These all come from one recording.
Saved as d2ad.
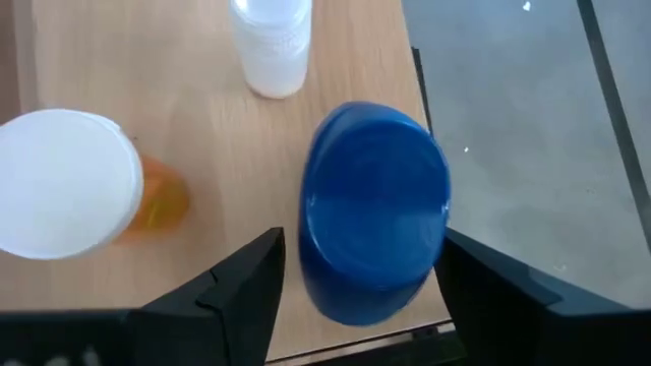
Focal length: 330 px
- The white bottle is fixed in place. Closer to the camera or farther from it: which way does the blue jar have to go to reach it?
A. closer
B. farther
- B
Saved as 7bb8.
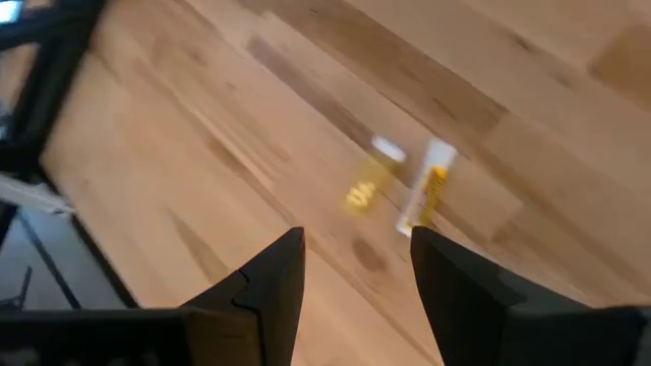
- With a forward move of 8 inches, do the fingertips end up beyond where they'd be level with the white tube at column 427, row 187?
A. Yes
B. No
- A
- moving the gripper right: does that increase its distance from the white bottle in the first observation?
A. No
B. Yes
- B
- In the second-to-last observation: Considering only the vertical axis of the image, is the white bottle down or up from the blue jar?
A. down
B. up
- B
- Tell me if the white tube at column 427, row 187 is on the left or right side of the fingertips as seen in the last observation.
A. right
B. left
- A
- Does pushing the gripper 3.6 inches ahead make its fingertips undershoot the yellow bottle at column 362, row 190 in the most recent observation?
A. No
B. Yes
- B
